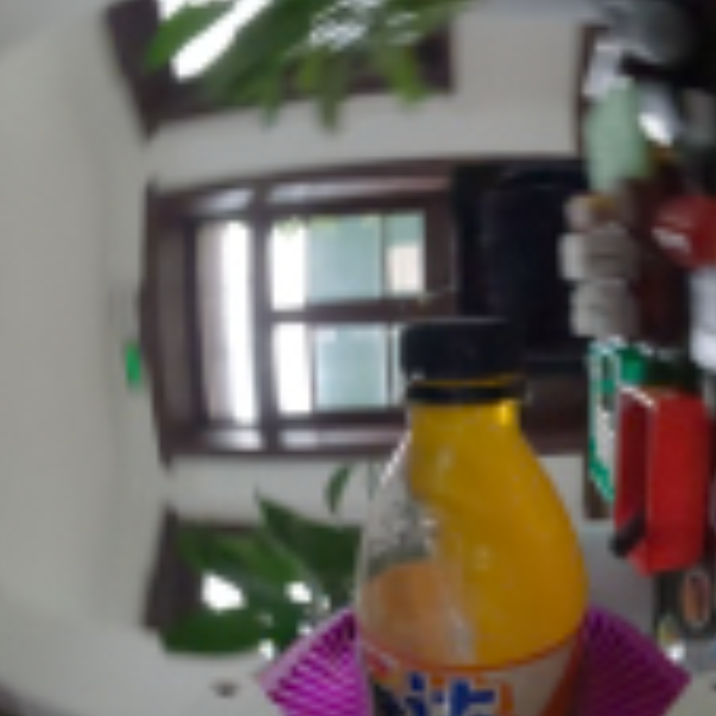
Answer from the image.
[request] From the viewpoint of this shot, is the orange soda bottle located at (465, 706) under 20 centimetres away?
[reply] yes
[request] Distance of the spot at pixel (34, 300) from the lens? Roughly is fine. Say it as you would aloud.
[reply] two hundred eighty-seven centimetres
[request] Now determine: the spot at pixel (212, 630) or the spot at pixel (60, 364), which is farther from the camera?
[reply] the spot at pixel (60, 364)
